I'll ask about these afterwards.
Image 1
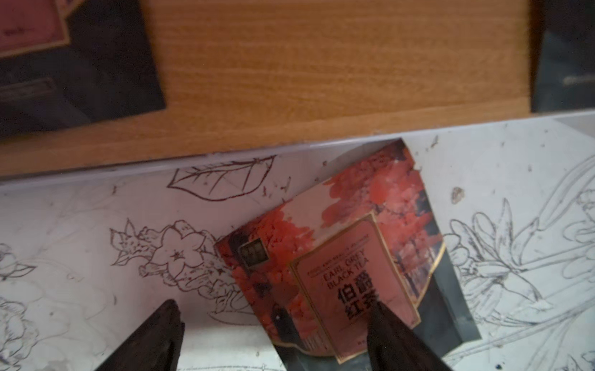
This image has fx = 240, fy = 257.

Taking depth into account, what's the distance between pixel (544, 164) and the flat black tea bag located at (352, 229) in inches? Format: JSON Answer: {"answer_in": 3.0}
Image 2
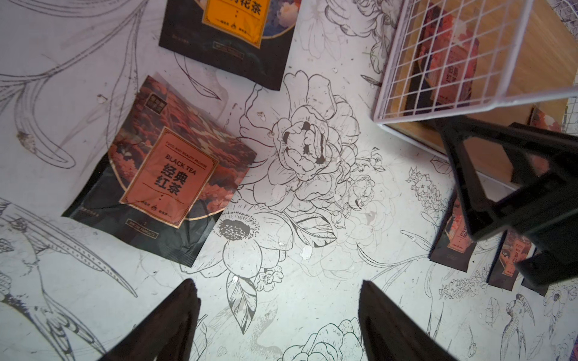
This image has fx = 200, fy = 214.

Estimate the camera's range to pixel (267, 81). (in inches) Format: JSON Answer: {"answer_in": 5.5}
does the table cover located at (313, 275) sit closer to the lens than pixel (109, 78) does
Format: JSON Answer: {"answer": false}
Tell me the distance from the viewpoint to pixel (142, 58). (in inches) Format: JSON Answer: {"answer_in": 4.7}
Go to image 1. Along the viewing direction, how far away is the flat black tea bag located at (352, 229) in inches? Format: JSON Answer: {"answer_in": 3.7}
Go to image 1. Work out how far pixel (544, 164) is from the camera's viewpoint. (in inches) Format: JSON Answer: {"answer_in": 4.0}
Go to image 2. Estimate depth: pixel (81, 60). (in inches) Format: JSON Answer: {"answer_in": 4.4}
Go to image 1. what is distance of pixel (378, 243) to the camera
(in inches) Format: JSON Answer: {"answer_in": 3.8}
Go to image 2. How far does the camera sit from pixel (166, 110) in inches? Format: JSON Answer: {"answer_in": 4.8}
